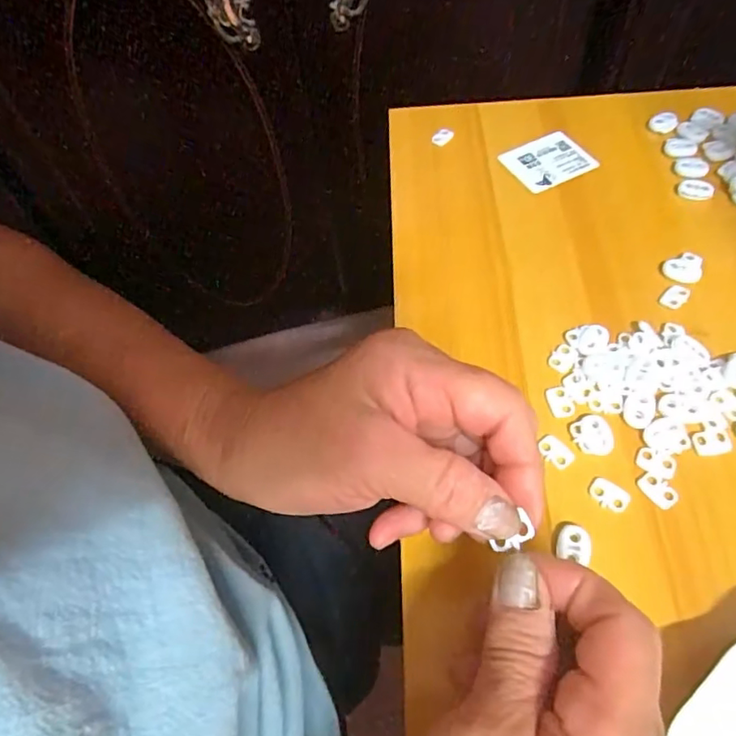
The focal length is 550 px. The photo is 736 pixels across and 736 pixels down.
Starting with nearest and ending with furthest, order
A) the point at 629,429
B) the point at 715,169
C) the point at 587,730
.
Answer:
the point at 587,730, the point at 629,429, the point at 715,169

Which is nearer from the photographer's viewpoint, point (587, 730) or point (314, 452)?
point (587, 730)

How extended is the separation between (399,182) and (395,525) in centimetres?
31.9

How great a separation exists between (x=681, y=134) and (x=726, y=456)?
26.8 cm

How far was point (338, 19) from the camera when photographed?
1.877 ft

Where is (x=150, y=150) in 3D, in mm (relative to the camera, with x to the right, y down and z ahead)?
(-233, -233, 593)

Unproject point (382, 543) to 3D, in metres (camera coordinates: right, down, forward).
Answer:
(0.006, 0.074, 0.234)

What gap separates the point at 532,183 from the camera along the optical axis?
412 mm

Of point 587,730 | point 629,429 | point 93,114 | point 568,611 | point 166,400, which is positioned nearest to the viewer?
point 587,730

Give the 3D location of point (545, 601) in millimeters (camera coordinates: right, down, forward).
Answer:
(62, 81, 193)

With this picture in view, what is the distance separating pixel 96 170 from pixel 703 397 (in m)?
0.595

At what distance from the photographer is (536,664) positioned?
179 mm

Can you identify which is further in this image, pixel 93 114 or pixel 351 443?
pixel 93 114

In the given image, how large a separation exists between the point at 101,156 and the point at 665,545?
1.996ft

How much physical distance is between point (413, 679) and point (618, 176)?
362 mm

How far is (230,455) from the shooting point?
0.208 meters

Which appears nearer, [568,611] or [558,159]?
[568,611]

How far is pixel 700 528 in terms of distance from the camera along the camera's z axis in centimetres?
27.2

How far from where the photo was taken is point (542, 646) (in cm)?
18.4

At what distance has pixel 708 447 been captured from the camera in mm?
290

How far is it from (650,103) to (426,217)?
0.656ft

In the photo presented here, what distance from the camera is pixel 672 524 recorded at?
0.895 ft

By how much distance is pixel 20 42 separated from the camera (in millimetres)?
483
